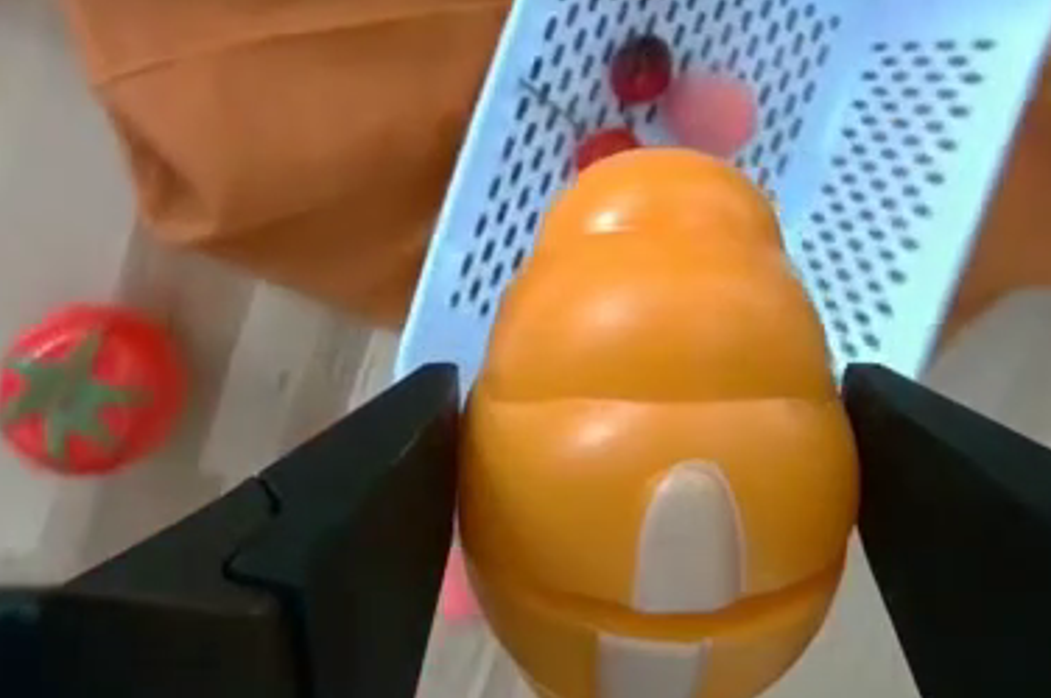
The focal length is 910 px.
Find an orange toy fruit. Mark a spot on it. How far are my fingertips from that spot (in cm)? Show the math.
Where the fingertips would meet: pixel (668, 412), depth ≈ 11.0 cm
Orange toy fruit: pixel (658, 439), depth ≈ 8.4 cm
Forward = object depth − fingertip depth = 8.4 − 11.0 = -2.6 cm
Right of the fingertips ≈ -0.3 cm
Down from the fingertips ≈ -0.2 cm
Total distance = √(forward² + right² + down²) = √((-2.6)² + (-0.3)² + (-0.2)²) = 2.6 cm
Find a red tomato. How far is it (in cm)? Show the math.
Pixel: (90, 386)
Opposite edges: (90, 305), (90, 476)
Size in the image = 476 − 305 = 171 px
Actual size ≈ 5.2 cm
Distance from the camera = focal length × actual size / size in the image = 910 × 5.2 / 171 = 27.7 cm
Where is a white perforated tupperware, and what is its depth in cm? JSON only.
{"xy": [761, 51], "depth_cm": 33.2}
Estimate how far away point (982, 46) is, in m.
0.282
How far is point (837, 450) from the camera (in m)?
0.091
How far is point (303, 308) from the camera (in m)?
0.325
